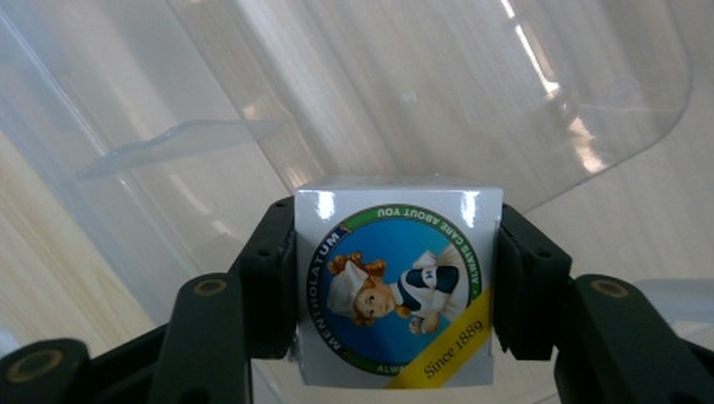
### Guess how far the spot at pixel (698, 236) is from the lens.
Close to 16.8 centimetres.

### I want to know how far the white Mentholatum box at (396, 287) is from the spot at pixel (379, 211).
About 1.7 centimetres apart.

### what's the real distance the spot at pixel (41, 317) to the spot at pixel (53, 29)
Roughly 14.2 centimetres in a straight line.

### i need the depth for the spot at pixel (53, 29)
15.7 centimetres, roughly.

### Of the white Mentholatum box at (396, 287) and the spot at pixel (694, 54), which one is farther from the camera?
Probably the spot at pixel (694, 54).

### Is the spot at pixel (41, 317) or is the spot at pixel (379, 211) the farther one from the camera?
I'd go with the spot at pixel (41, 317).

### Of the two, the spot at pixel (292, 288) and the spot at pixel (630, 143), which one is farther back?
The spot at pixel (630, 143) is more distant.

